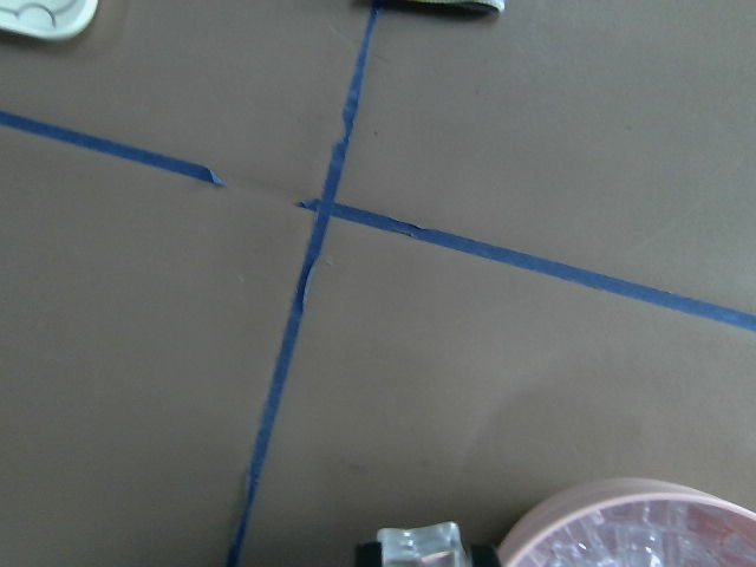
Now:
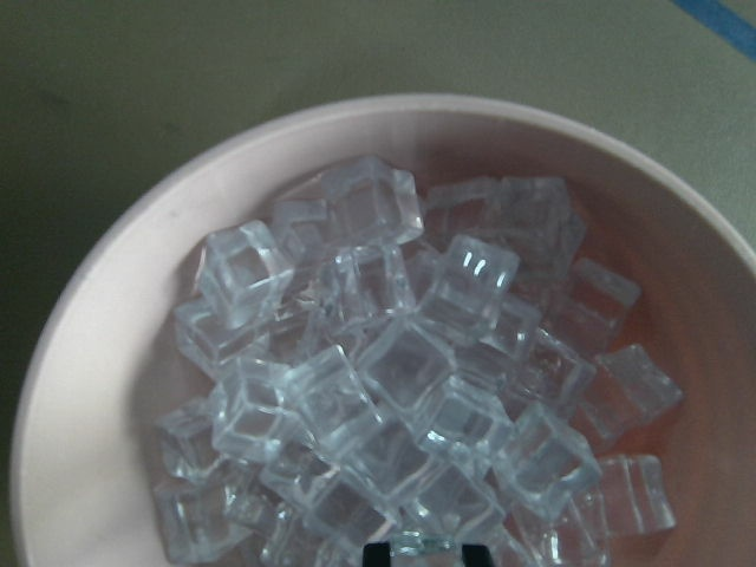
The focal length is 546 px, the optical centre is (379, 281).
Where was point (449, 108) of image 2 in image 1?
[615, 504]
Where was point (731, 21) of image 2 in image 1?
[721, 313]
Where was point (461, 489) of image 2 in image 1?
out of view
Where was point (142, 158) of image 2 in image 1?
[411, 485]
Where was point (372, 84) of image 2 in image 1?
[527, 408]
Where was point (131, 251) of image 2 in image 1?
out of view
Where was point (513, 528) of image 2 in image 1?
out of view
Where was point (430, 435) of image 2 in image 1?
out of view
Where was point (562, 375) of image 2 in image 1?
out of view
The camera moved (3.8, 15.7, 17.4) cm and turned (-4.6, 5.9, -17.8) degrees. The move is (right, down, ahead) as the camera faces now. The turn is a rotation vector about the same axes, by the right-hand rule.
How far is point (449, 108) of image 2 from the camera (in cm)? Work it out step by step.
Match in image 1: (615, 504)
Lens distortion: small
With the camera's turn undone = (615, 504) rotated by (4.6, -5.9, 17.8) degrees = (479, 498)
Disparity in y = 498 - 108 = 390 px
Pixels from centre = 498 - 281 = 217 px
Depth = (focal length × move down - pixels from centre × move ahead) / disparity = (546 × 15.7 - 217 × 17.4) / 390 = (8572.2 - 3775.8) / 390 = 4796.4 / 390 = 12.3 cm
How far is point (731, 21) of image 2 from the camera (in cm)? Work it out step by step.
Match in image 1: (721, 313)
Lens distortion: small
With the camera's turn undone = (721, 313) rotated by (4.6, -5.9, 17.8) degrees = (628, 357)
Disparity in y = 357 - 21 = 336 px
Pixels from centre = 357 - 281 = 76 px
Depth = (focal length × move down - pixels from centre × move ahead) / disparity = (546 × 15.7 - 76 × 17.4) / 336 = (8572.2 - 1322.4) / 336 = 7249.8 / 336 = 21.6 cm
